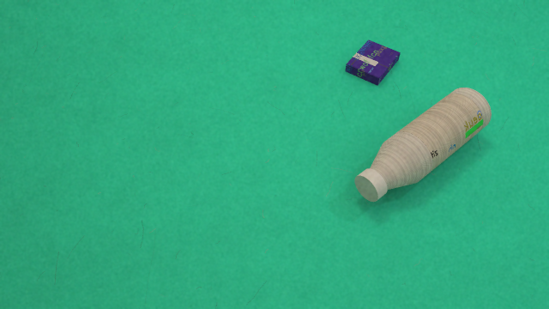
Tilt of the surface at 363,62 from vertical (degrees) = 90
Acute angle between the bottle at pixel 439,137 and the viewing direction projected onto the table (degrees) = 51
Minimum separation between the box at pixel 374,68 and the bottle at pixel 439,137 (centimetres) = 8.0
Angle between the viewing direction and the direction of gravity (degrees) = 38
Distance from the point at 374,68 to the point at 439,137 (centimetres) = 15.1
